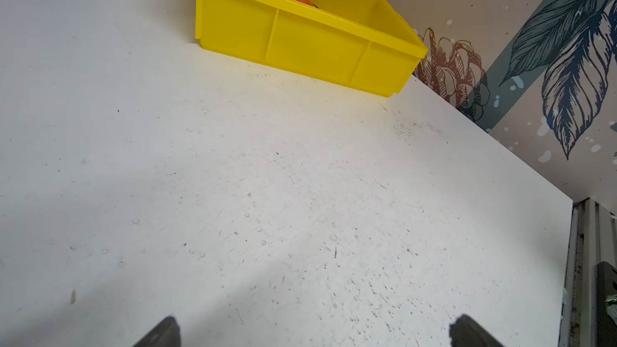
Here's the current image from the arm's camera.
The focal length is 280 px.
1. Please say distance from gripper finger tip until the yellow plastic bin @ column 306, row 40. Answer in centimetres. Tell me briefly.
Distance from the fingertips to the yellow plastic bin: 39.2cm.
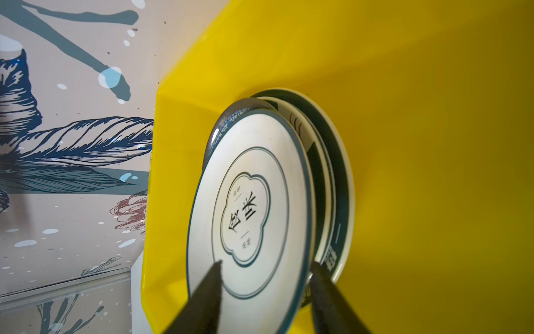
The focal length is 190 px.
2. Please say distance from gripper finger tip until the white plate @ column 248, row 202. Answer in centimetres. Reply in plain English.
Distance from the fingertips to the white plate @ column 248, row 202: 7.0cm.
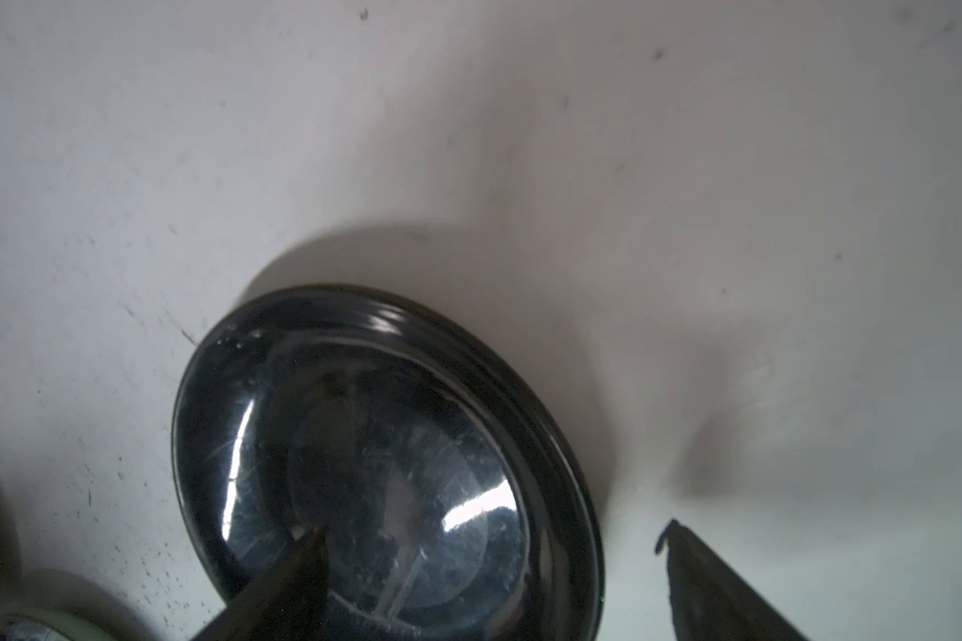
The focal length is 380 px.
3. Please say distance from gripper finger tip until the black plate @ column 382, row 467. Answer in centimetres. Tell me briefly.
Distance from the fingertips to the black plate: 4.9cm.
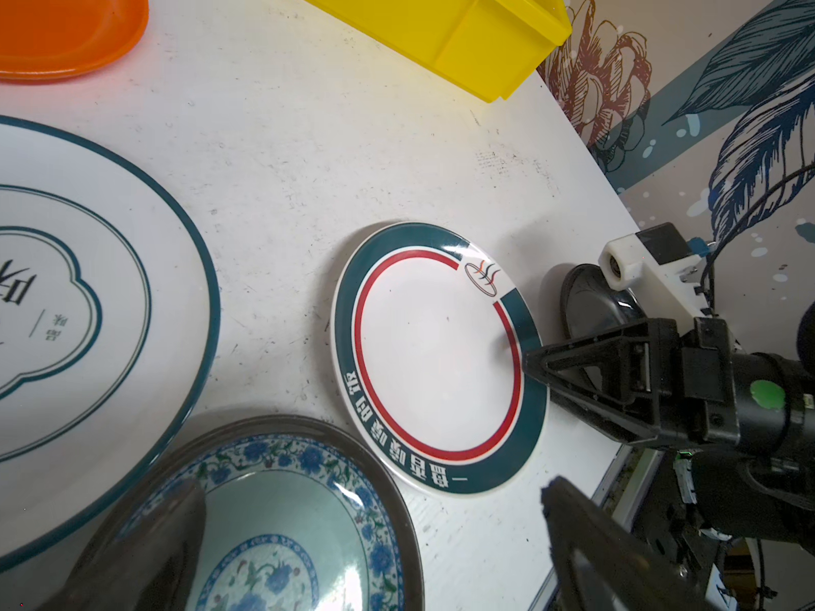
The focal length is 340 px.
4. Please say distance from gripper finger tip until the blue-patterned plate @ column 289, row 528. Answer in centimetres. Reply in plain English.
Distance from the fingertips to the blue-patterned plate @ column 289, row 528: 10.1cm.
